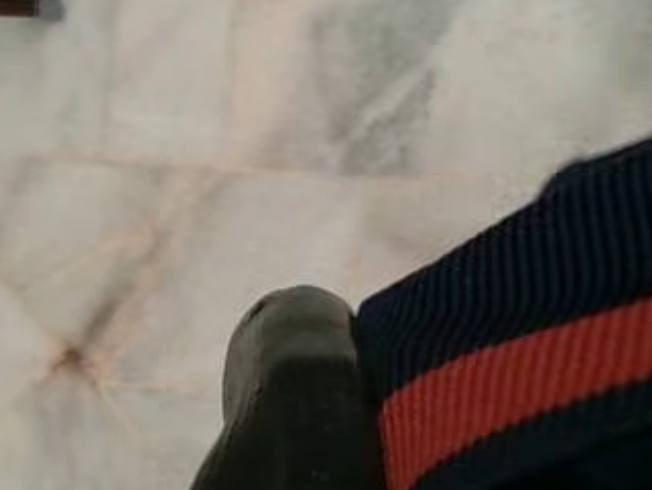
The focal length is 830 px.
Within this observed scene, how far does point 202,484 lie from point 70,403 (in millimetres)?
817

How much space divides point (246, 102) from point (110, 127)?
15.4cm

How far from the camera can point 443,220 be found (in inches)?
30.54

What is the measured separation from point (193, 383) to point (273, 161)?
23.5 cm

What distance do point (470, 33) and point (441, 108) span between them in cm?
8.2

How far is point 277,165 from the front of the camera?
32.67 inches

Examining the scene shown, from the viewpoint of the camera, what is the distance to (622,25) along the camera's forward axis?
0.78 m

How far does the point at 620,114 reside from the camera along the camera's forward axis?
76.1 cm

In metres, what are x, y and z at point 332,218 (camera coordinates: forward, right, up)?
(0.802, 0.006, 0.025)

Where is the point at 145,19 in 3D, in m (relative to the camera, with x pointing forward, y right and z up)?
(0.903, -0.199, 0.248)

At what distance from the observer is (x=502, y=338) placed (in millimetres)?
64

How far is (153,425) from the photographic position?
31.53 inches

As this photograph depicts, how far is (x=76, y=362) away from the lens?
0.83 metres

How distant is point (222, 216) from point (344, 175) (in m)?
0.13

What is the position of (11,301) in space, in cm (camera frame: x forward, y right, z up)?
(86.3, -33.6, -6.1)

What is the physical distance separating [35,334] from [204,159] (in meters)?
0.26

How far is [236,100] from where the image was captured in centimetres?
85.6

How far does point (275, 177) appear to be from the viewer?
828 mm
